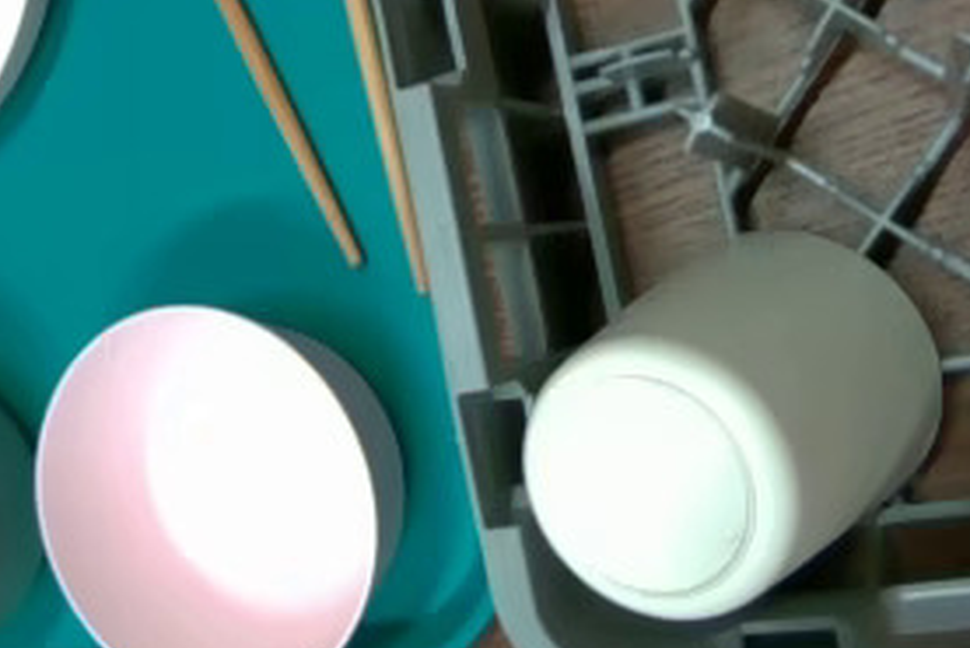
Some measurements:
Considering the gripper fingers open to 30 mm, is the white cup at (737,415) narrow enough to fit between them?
Nope.

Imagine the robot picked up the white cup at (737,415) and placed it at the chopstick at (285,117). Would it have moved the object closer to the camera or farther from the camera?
Farther.

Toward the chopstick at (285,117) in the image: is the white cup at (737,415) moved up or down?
Up.

